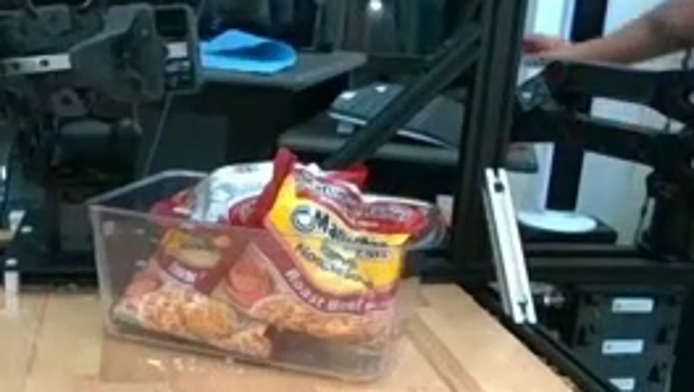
Question: Estimate the camera's range to the surface at <485, 285>. Give it in mm. No need to be exact.
Answer: 812

Question: What distance separates the surface at <674, 235> from the camera (mm)? No need to be exact.
Answer: 876

Question: What depth does the camera see the surface at <177, 153> at (mm)? No need to be exact.
Answer: 1210

Question: distance from camera to the surface at <127, 340> (mm)? No need to be exact.
Answer: 619

